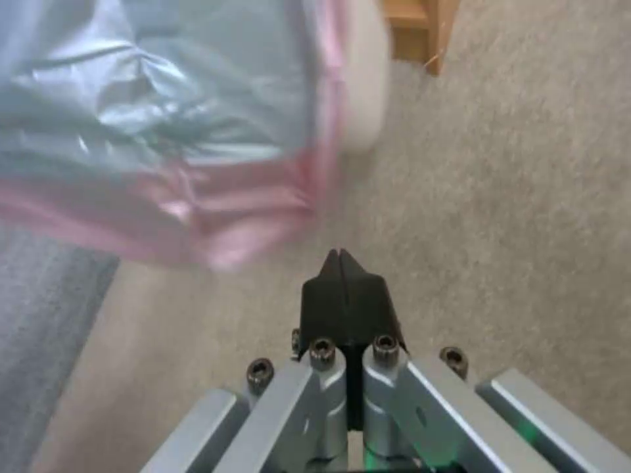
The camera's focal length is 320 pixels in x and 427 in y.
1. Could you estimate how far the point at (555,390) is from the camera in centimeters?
30.0 cm
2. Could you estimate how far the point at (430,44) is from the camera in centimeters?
44.1 cm
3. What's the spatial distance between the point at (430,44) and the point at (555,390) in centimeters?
34.7 cm
